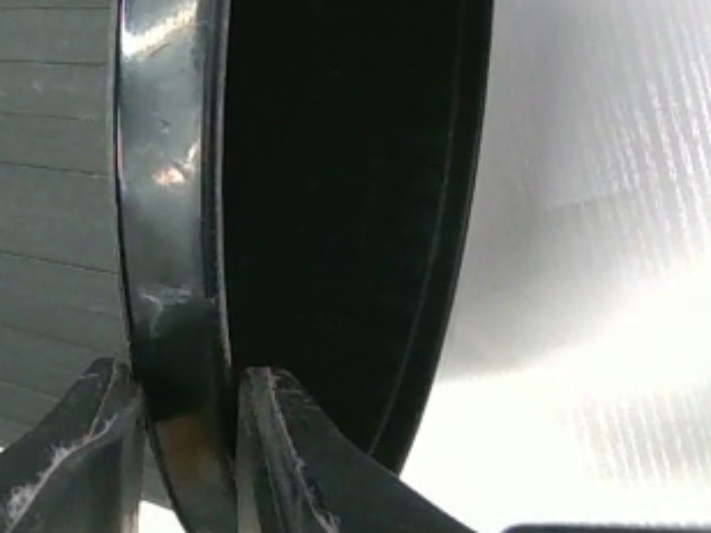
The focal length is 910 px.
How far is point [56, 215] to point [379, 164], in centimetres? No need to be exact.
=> It comes to 15 cm.
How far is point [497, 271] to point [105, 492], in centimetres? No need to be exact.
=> It comes to 25 cm.
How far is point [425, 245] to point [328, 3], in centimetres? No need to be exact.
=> It comes to 7 cm.
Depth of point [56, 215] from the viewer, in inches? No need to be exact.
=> Roughly 5 in.
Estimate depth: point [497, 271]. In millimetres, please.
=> 339 mm, roughly.
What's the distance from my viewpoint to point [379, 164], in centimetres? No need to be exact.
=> 27 cm from the camera.
